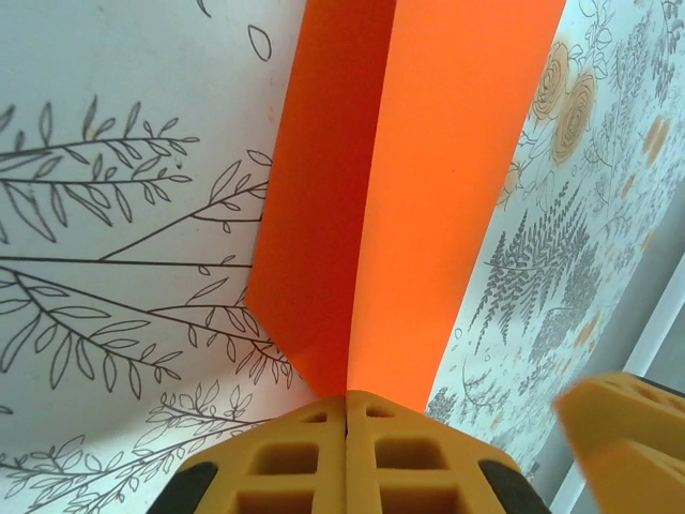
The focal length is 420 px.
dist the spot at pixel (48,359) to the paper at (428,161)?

I get 9.3 centimetres.

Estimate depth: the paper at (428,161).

The depth is 11.1 centimetres.

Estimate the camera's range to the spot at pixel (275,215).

Looks like 8.4 centimetres.

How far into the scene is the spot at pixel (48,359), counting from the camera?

Somewhere near 6.7 centimetres.

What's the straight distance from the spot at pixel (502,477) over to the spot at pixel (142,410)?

Close to 6.8 centimetres.

